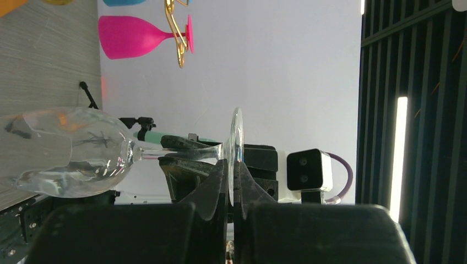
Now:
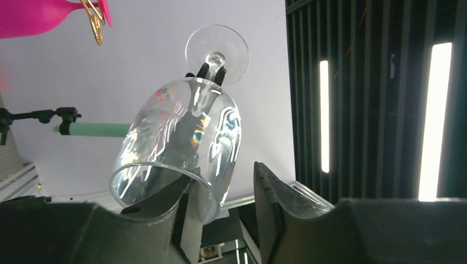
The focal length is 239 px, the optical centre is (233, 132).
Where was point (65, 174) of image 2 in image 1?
[134, 175]
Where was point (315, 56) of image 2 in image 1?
[393, 92]
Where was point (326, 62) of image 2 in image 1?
[405, 99]
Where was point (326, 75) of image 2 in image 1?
[405, 113]
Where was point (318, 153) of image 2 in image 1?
[386, 199]
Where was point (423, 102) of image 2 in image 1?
out of view
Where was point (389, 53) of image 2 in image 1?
out of view
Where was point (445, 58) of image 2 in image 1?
out of view
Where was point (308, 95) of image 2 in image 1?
[380, 133]
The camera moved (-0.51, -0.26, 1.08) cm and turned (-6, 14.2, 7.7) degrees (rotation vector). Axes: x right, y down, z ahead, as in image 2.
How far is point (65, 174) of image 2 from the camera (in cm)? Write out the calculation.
Match in image 1: (134, 175)
Lens distortion: small
Corrected for the turn = (134, 175) rotated by (6, -14.2, -7.7) degrees = (64, 173)
Parallax in x = 64 - 65 = -1 px, too small to triangulate
Depth ~ 76.8 cm
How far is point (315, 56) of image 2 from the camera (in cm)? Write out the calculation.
Match in image 1: (393, 92)
Lens distortion: small
Corrected for the turn = (393, 92) rotated by (6, -14.2, -7.7) degrees = (314, 56)
Parallax in x = 314 - 315 = -1 px, too small to triangulate
Depth ~ 240.7 cm
